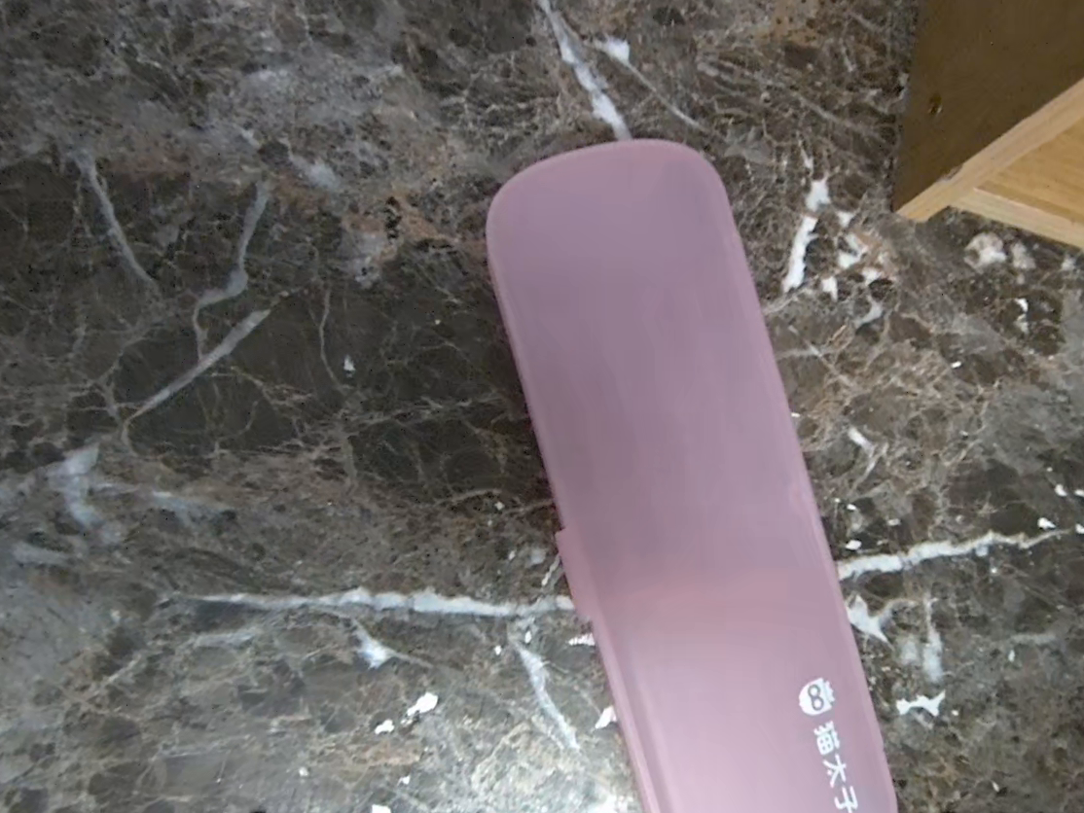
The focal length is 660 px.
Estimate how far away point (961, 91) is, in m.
0.20
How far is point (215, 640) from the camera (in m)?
0.18
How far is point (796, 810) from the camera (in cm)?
18.7
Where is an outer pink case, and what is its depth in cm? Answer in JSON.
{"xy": [694, 544], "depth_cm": 18.7}
